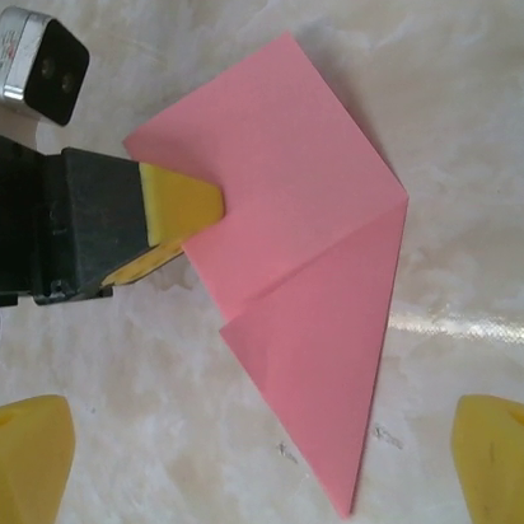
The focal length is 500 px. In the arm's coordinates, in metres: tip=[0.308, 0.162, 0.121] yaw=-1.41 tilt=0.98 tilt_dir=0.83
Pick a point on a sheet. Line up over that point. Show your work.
Sheet: pixel (286, 174)
Going straight down, the gripper lands at: (481, 392)
Offset right in the picture: about -0.063 m
Offset up in the picture: about 0.089 m
Picture right, in the arm's axes = (cos(yaw), sin(yaw)) = (cos(-1.41), sin(-1.41)) = (0.160, -0.987)
Picture up, in the arm's axes = (-sin(yaw), cos(yaw)) = (0.987, 0.160)
Move = offset right * picture right + offset up * picture up = -0.063 * (0.160, -0.987) + 0.089 * (0.987, 0.160) = (0.078, 0.076) m
Goal = tip + move = (0.308, 0.162) + (0.078, 0.076) = (0.386, 0.238) m
Length of the move = sqrt(0.078^2 + 0.076^2) = 0.109 m
Lined up before moving (within 0.02 m)? 0.109 >= 0.02, so no
